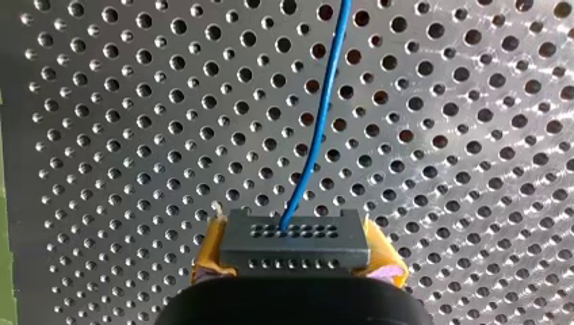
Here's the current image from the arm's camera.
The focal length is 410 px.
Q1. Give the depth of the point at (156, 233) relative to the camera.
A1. 29.0cm.

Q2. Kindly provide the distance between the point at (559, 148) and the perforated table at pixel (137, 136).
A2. 25.8cm.

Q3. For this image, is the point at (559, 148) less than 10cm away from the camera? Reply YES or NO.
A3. NO.

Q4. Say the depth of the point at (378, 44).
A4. 22.8cm.

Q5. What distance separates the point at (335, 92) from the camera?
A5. 23.8cm.

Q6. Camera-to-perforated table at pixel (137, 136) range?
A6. 26.1cm.

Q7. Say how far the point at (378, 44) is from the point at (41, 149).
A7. 22.7cm.

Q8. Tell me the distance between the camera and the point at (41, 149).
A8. 27.3cm.

